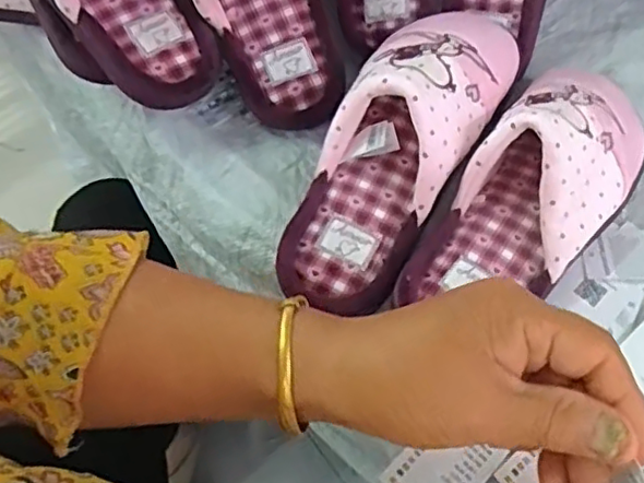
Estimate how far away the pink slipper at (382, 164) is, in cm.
42.9
